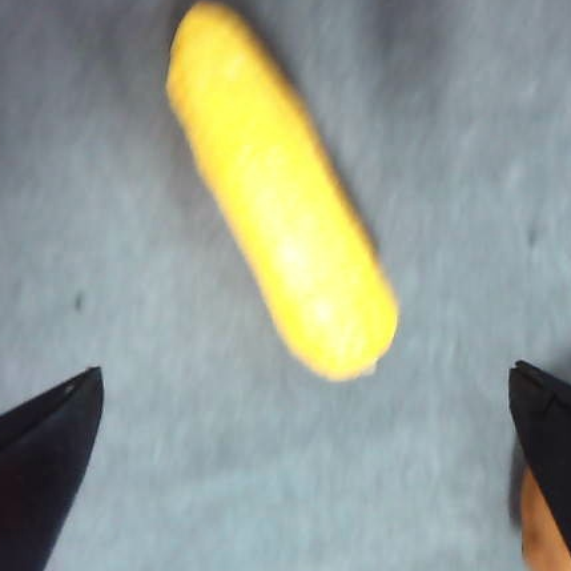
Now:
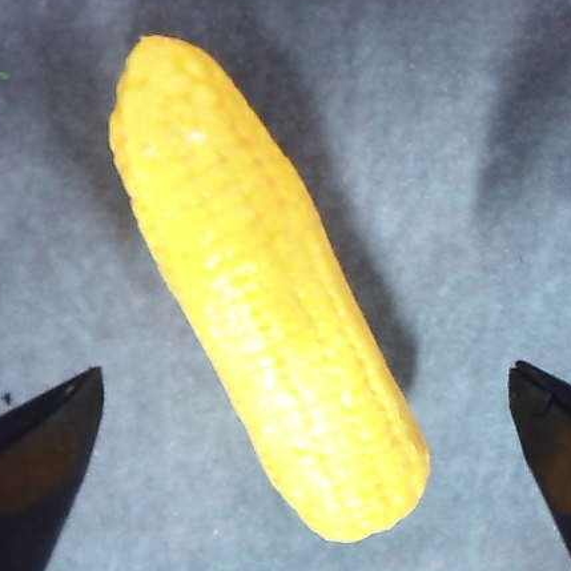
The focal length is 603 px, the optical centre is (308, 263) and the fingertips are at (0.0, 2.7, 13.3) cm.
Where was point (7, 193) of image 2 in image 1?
[83, 132]
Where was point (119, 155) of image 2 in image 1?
[177, 89]
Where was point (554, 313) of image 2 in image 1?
[469, 217]
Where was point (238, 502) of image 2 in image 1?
[255, 385]
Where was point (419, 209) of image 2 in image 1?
[369, 138]
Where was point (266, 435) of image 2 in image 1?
[285, 291]
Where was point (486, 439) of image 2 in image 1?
[432, 318]
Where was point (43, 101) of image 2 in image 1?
[109, 66]
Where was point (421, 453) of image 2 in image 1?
[390, 301]
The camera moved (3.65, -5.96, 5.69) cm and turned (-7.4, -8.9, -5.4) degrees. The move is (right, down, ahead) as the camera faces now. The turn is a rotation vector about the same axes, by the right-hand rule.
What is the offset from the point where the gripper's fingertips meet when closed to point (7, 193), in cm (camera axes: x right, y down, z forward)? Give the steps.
In image 1: (83, 132)
Lens distortion: small
With the camera's turn undone = (83, 132) rotated by (7.4, 8.9, 5.4) degrees = (195, 39)
Disparity in x = 195 − 7 = 188 px
Pixels from centre = 195 − 308 = -113 px
Depth = (focal length × move right − pixels from centre × move ahead) ÷ disparity = (603 × 3.65 − (-113) × 5.69) ÷ 188 = (2200.95 − (-642.97)) ÷ 188 = 2843.92 ÷ 188 = 15.1 cm
Right of the camera = (x − centre x) × depth ÷ focal length = (7 − 308) × 15.1 ÷ 603 = -7.5 cm
Down from the camera = (y − centre y) × depth ÷ focal length = (193 − 263) × 15.1 ÷ 603 = -1.8 cm
From the fingertips = (right, down, depth) − fingertips = (-7.5, -1.8, 15.1) − (0.0, 2.7, 13.3) = (-7.5, -4.5, 1.8) cm
Would closing now pinch that exact spot? no
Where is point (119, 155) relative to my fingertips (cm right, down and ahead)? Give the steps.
In image 1: (177, 89)
Lens distortion: small
With the camera's turn undone = (177, 89) rotated by (7.4, 8.9, 5.4) degrees = (290, -2)
Disparity in x = 290 − 119 = 171 px
Pixels from centre = 290 − 308 = -18 px
Depth = (focal length × move right − pixels from centre × move ahead) ÷ disparity = (603 × 3.65 − (-18) × 5.69) ÷ 171 = (2200.95 − (-102.42)) ÷ 171 = 2303.37 ÷ 171 = 13.5 cm
Right of the camera = (x − centre x) × depth ÷ focal length = (119 − 308) × 13.5 ÷ 603 = -4.2 cm
Down from the camera = (y − centre y) × depth ÷ focal length = (155 − 263) × 13.5 ÷ 603 = -2.4 cm
From the fingertips = (right, down, depth) − fingertips = (-4.2, -2.4, 13.5) − (0.0, 2.7, 13.3) = (-4.2, -5.1, 0.2) cm
Would closing now pinch that exact spot? no
